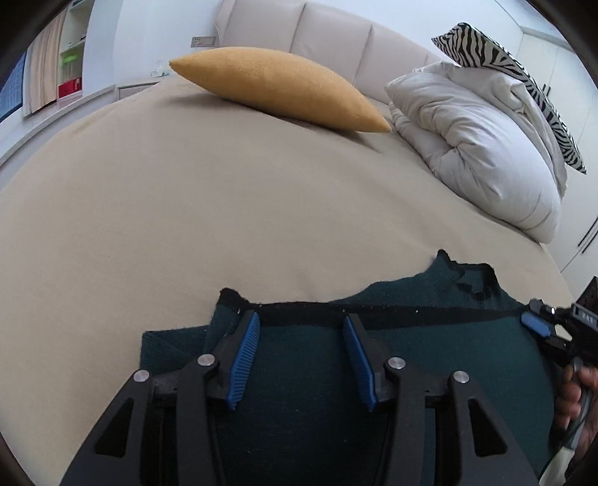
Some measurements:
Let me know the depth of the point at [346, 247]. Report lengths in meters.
That's 0.160 meters.
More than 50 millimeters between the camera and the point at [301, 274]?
yes
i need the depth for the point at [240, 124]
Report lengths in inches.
Depth: 10.6 inches.
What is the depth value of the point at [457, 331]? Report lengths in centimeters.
I'd estimate 13.6 centimeters.
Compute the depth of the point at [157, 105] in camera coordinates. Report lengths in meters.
Its depth is about 0.285 meters.
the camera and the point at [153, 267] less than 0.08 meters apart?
no
